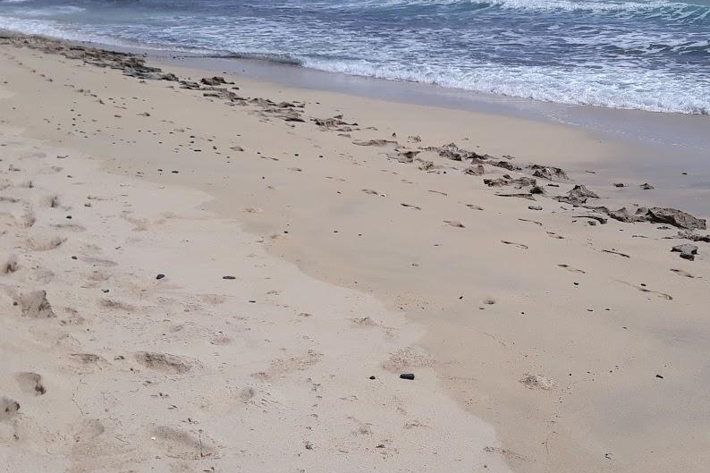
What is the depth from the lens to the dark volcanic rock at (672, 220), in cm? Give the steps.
Opposite edges: (646, 211), (706, 225)
Actual size across the view ≈ 41.0 cm
Size in pixels = √((706 - 646)² + (225 - 211)²) = 62 px
Focal length ≈ 950 px
Depth = focal length × actual size / size in pixels = 950 × 41.0 / 62 = 628.2 cm
